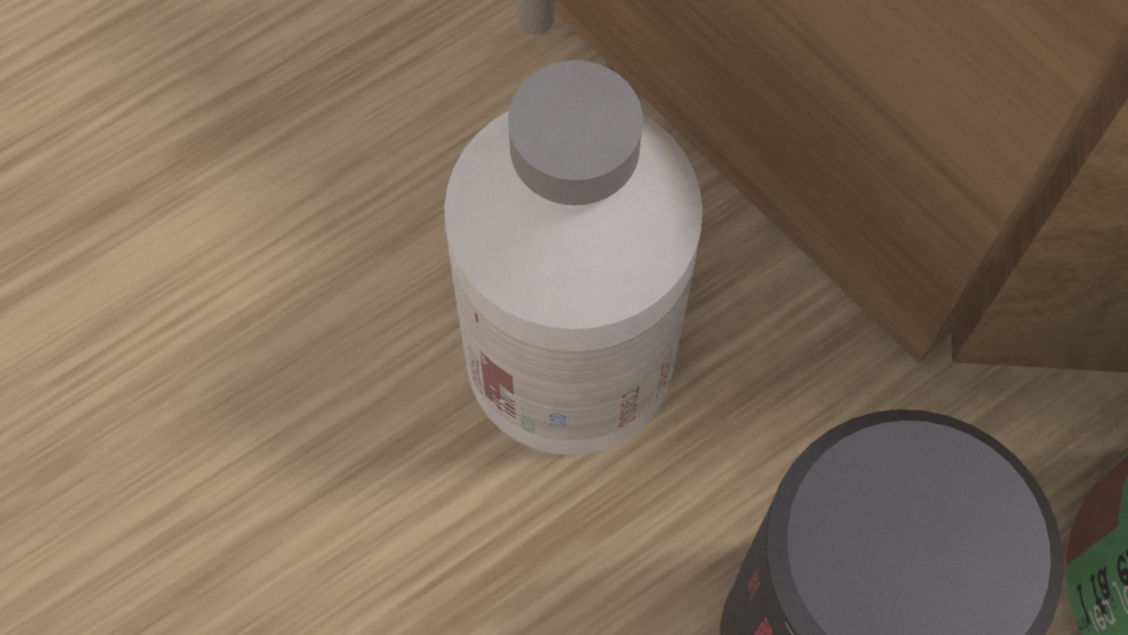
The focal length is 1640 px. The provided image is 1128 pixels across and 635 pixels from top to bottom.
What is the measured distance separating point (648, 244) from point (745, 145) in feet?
0.390

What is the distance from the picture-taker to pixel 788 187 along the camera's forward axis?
493 mm

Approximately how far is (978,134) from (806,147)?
8.2cm

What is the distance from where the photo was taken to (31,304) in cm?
51.2

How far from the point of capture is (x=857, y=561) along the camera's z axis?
359mm

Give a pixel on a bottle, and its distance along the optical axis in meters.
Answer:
(572, 259), 0.384 meters

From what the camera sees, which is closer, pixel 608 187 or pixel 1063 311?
pixel 608 187

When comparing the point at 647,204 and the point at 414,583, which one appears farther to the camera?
the point at 414,583

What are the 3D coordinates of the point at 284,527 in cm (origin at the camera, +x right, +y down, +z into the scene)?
(-8.3, 6.2, 48.6)

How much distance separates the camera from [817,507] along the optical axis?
0.364 metres

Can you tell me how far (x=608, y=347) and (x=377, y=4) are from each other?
19.5 cm

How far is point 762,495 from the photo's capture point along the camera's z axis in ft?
1.609

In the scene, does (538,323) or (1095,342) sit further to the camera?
(1095,342)

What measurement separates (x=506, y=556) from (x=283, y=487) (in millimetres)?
70

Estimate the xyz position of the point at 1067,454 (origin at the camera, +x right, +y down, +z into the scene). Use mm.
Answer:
(152, 41, 496)

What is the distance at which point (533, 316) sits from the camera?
15.56 inches

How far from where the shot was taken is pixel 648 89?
52.8 cm

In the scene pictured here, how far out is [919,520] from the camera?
1.190ft
